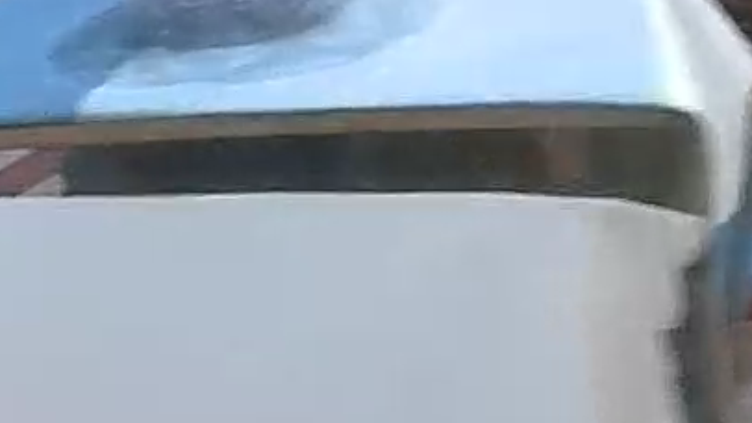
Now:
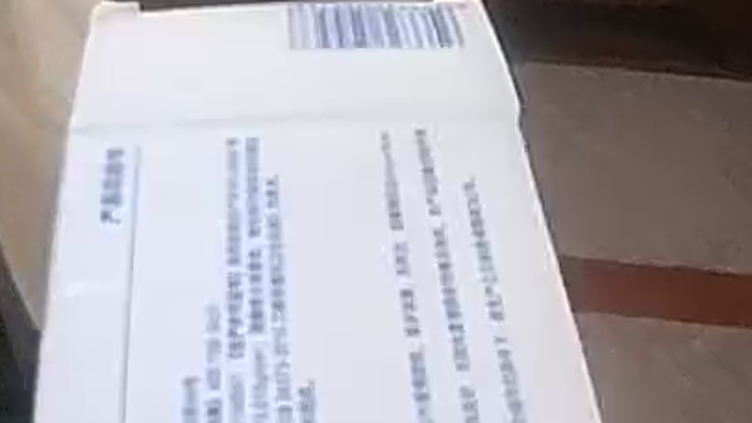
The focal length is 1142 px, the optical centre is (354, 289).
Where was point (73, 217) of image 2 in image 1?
moved
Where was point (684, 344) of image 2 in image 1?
out of view
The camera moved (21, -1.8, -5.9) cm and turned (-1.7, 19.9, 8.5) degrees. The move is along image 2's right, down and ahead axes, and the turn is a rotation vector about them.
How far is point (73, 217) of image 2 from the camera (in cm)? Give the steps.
Match in image 1: it moved, so can't triangulate
Depth by eye ≈ 12.3 cm
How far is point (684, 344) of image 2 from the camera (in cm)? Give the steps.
Match in image 1: out of view, so can't triangulate
Depth by eye ≈ 127.3 cm
